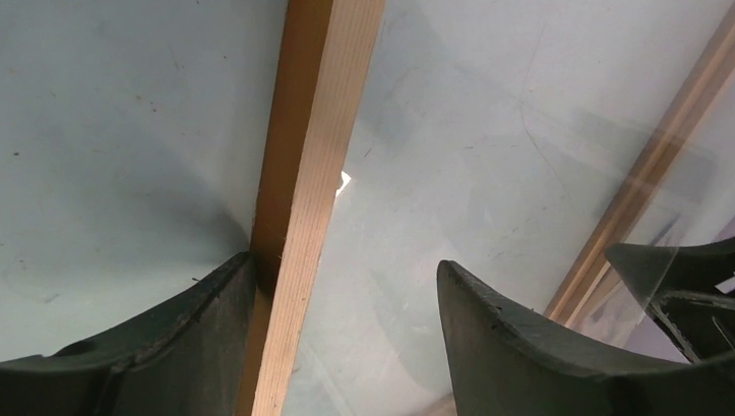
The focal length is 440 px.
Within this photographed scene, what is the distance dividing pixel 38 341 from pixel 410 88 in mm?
140

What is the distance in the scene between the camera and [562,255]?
0.358 m

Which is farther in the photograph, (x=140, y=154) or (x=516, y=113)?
(x=516, y=113)

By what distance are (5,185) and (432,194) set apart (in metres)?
0.153

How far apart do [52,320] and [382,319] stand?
15.3cm

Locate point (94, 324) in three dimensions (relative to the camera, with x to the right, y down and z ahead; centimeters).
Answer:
(-8.3, 3.5, 12.8)

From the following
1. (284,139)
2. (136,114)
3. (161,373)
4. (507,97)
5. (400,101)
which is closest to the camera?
(161,373)

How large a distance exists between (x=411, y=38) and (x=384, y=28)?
12mm

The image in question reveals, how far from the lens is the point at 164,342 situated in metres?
0.077

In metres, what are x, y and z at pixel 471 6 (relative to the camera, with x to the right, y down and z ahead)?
(0.036, -0.070, 0.153)

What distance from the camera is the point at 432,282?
0.245m

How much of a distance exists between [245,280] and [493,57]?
12.8 cm

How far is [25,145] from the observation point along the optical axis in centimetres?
9.4

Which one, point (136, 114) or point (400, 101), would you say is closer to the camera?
point (136, 114)

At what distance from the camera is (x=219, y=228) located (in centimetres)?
13.7

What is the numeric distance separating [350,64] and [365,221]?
3.03 inches

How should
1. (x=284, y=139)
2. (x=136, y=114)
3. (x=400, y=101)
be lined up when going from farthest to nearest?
(x=400, y=101) → (x=284, y=139) → (x=136, y=114)

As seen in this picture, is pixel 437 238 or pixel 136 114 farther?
pixel 437 238

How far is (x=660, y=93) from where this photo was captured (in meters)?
0.295

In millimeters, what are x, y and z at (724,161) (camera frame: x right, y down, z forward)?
(422, -55, 526)

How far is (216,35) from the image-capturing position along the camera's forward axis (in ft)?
0.350

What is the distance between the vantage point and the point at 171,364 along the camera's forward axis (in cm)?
7.1

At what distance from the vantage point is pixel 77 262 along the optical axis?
11.5cm
